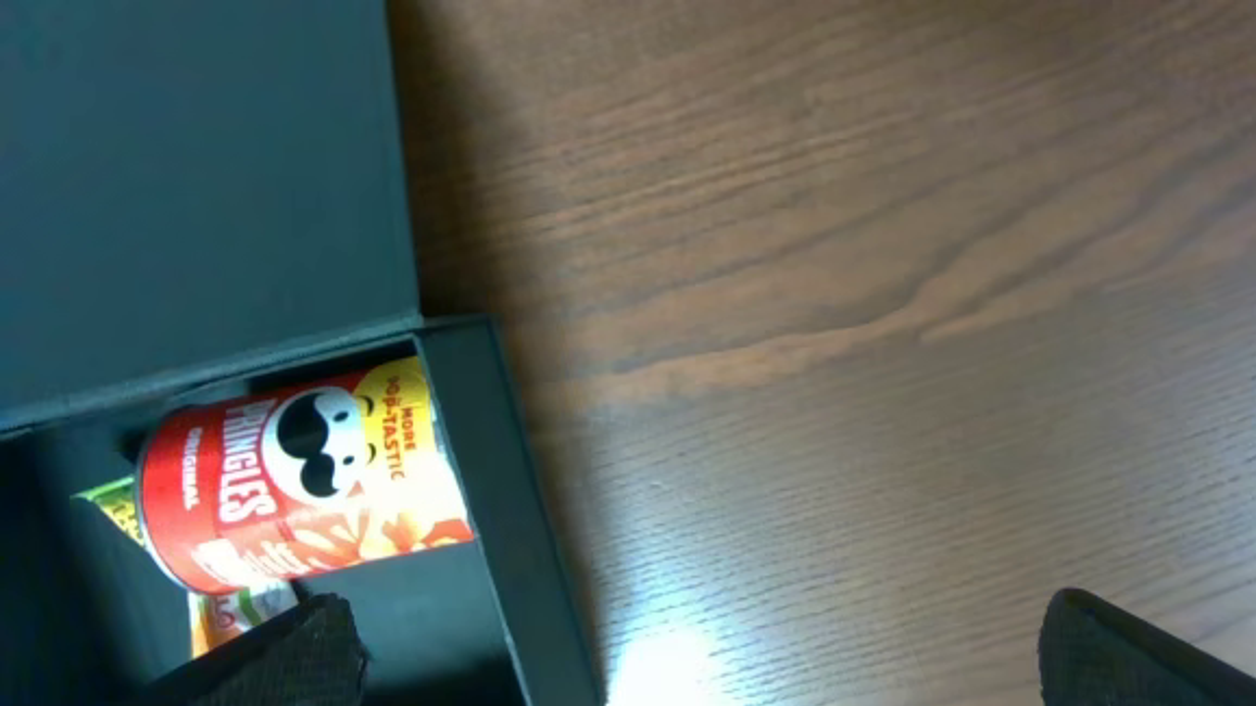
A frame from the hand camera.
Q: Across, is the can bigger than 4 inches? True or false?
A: false
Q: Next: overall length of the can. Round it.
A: My estimate is 4 inches.
